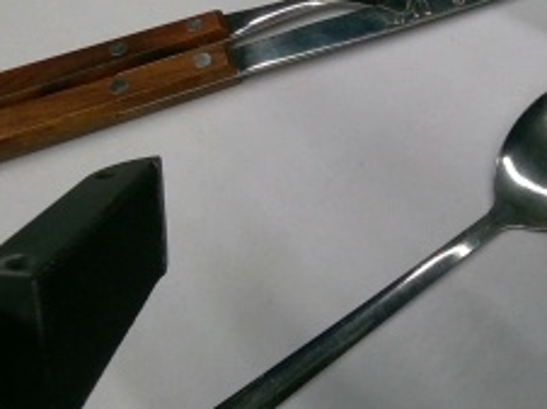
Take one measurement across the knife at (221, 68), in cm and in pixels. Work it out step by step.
True span: about 1.4 cm
Edges: (214, 43), (227, 85)
Span in the image = sqrt((227 - 214)^2 + (85 - 43)^2) = 44 px
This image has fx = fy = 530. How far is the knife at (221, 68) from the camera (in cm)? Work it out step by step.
Distance from the camera = focal length * true span / span in the image = 530 * 1.4 / 44 = 16.9 cm
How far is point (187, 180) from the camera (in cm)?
15.3
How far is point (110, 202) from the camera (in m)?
0.069
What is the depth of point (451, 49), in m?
0.175
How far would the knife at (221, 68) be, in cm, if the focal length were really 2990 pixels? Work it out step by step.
Distance from the camera = focal length * true span / span in the image = 2990 * 1.4 / 44 = 95.1 cm
